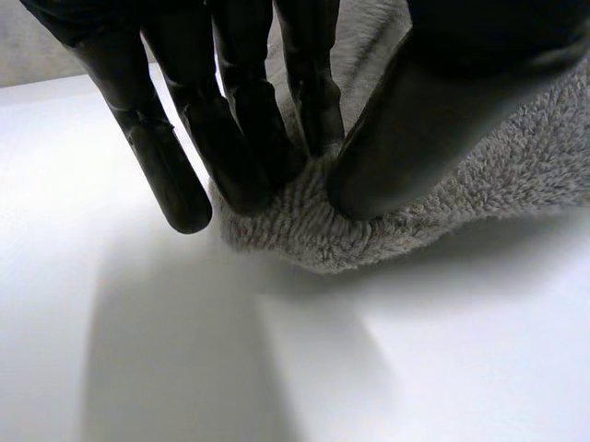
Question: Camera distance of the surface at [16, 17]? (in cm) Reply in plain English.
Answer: The surface at [16, 17] has a depth from the camera of 54.5 cm.

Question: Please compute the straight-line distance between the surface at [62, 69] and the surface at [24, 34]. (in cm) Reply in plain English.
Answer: From the surface at [62, 69] to the surface at [24, 34] it is 6.3 cm.

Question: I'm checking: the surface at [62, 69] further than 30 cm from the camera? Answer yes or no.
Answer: Yes.

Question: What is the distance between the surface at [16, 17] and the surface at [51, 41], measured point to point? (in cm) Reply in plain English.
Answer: In the real scene, the surface at [16, 17] and the surface at [51, 41] are separated by 4.8 cm, point to point.

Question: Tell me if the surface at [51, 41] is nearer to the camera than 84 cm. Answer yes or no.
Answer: Yes.

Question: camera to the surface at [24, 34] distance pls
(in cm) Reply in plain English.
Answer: In camera coordinates, the surface at [24, 34] has a depth of 55.8 cm.

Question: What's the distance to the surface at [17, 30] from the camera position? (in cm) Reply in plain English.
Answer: In this image, the depth of the surface at [17, 30] is roughly 55.3 cm.

